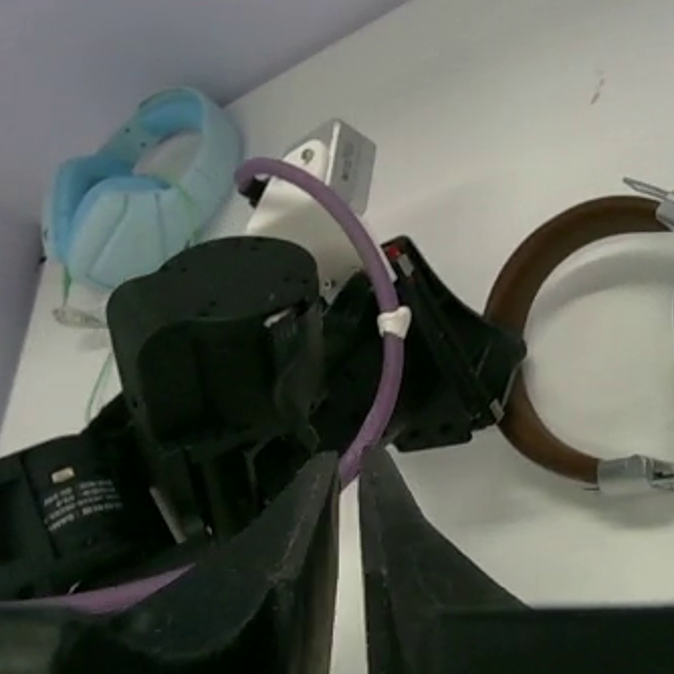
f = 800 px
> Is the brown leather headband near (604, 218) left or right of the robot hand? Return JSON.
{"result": "right"}
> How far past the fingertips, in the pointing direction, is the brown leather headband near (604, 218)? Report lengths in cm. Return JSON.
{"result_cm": 23.7}
